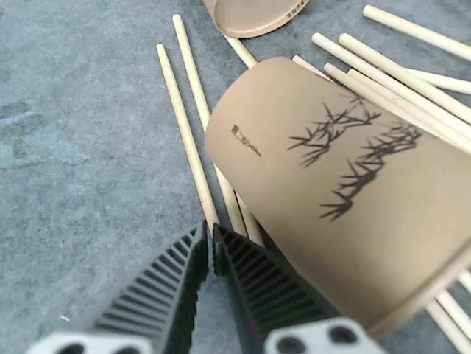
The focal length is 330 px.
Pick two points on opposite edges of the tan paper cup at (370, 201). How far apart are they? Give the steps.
Real size ≈ 9.1 cm
Edges: (240, 77), (453, 280)
Size in the image = √((453 - 240)² + (280 - 77)²) = 294 px
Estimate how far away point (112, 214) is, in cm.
16.5
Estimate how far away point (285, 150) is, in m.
0.11
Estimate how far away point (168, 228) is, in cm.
16.1
